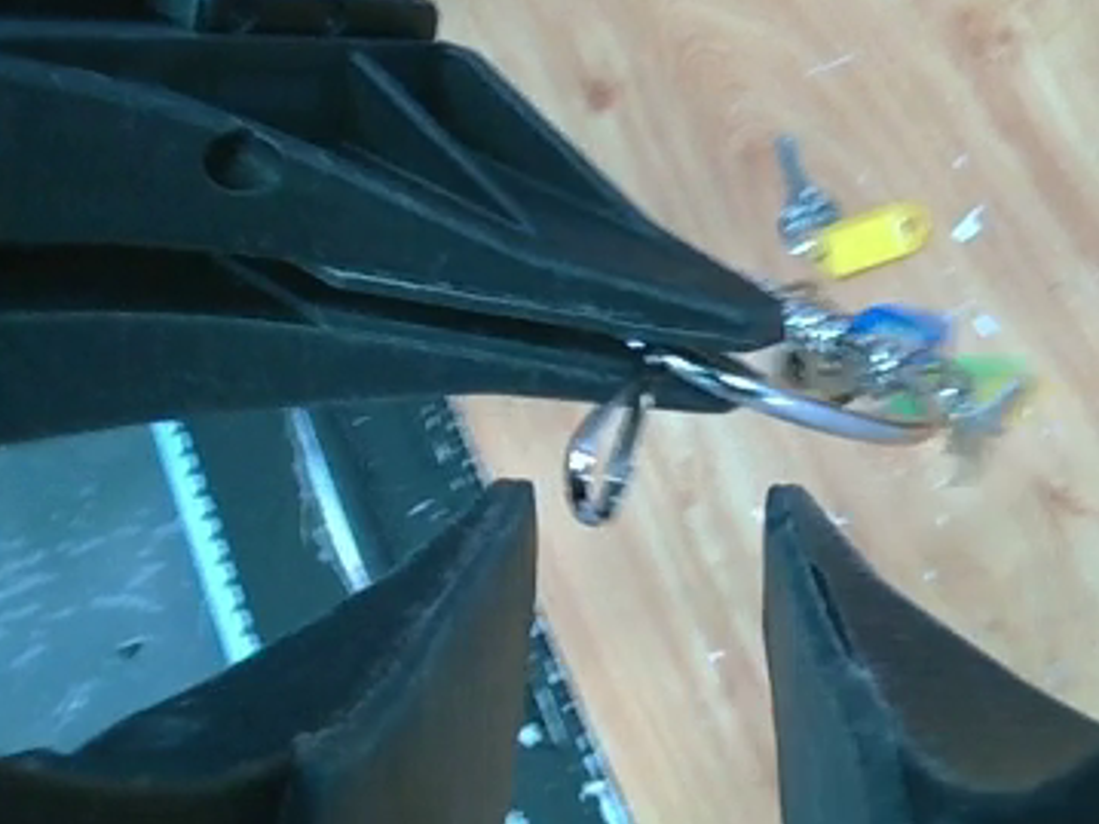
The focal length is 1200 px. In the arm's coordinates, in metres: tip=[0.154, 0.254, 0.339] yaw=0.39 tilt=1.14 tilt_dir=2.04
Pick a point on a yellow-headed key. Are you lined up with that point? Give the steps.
Yellow-headed key: at (873, 240)
Spot straight below the gripper: (833, 625)
Gap right in the image ≈ 0.022 m
Gap up in the image ≈ 0.153 m
Image right, in the arm's axes = (cos(yaw), sin(yaw)) = (cos(0.39), sin(0.39)) = (0.925, 0.380)
Image up, in the arm's axes = (-sin(yaw), cos(yaw)) = (-0.380, 0.925)
Move = gap right · image right + gap up · image up = 0.022 · (0.925, 0.380) + 0.153 · (-0.380, 0.925) = (-0.038, 0.150) m
Target = tip + move = (0.154, 0.254) + (-0.038, 0.150) = (0.116, 0.404) m
Length of the move = √((-0.038)² + 0.150²) = 0.155 m
Lined up (within 0.02 m)? 0.155 ≥ 0.02, so no
